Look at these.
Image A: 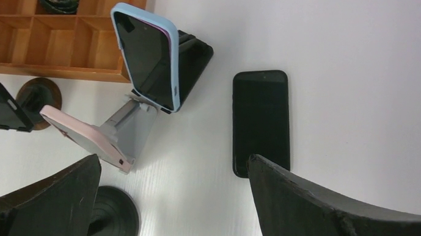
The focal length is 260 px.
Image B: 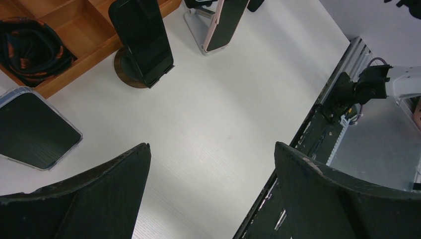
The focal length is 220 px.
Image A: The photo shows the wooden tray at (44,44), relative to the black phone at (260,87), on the left.
